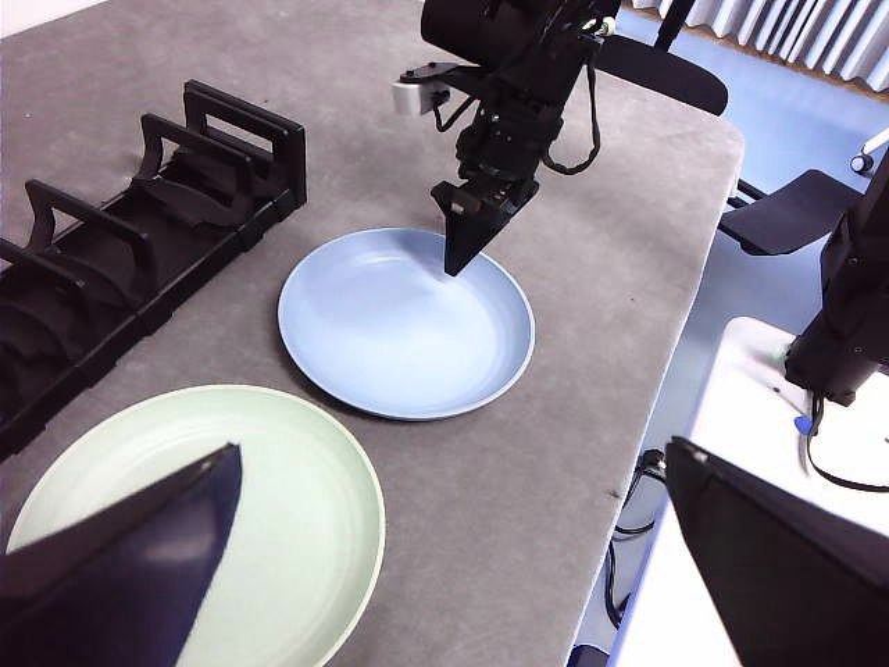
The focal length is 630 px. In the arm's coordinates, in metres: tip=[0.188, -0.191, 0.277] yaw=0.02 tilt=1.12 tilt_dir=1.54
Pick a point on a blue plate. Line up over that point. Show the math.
Blue plate: pixel (389, 334)
Going straight down, the gripper lands: below the picture
Offset right in the picture ≈ -0.024 m
Offset up in the picture ≈ 0.279 m
Picture right, in the arm's axes = (cos(yaw), sin(yaw)) = (cos(0.02), sin(0.02)) = (1.000, 0.020)
Picture up, in the arm's axes = (-sin(yaw), cos(yaw)) = (-0.020, 1.000)
Move = offset right × picture right + offset up × picture up = -0.024 × (1.000, 0.020) + 0.279 × (-0.020, 1.000) = (-0.030, 0.279) m
New position = tip + move = (0.188, -0.191) + (-0.030, 0.279) = (0.158, 0.088) m
Length of the move = √((-0.030)² + 0.279²) = 0.281 m
Lined up before the move (within 0.02 m)? 0.281 ≥ 0.02, so no
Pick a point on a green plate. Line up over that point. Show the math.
Green plate: pixel (291, 513)
Going straight down, the gripper lands: below the picture
Offset right in the picture ≈ -0.074 m
Offset up in the picture ≈ 0.119 m
Picture right, in the arm's axes = (cos(yaw), sin(yaw)) = (cos(0.02), sin(0.02)) = (1.000, 0.020)
Picture up, in the arm's axes = (-sin(yaw), cos(yaw)) = (-0.020, 1.000)
Move = offset right × picture right + offset up × picture up = -0.074 × (1.000, 0.020) + 0.119 × (-0.020, 1.000) = (-0.076, 0.118) m
New position = tip + move = (0.188, -0.191) + (-0.076, 0.118) = (0.112, -0.073) m
Length of the move = √((-0.076)² + 0.118²) = 0.140 m
Lined up before the move (within 0.02 m)? 0.140 ≥ 0.02, so no
